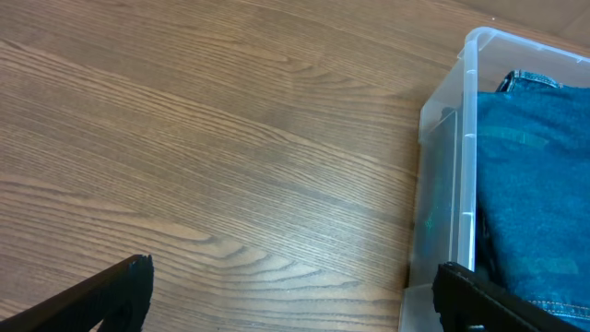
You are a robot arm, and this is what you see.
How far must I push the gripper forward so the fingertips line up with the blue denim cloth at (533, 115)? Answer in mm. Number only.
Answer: 250
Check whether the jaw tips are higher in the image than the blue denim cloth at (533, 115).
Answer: no
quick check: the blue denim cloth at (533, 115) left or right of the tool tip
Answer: right
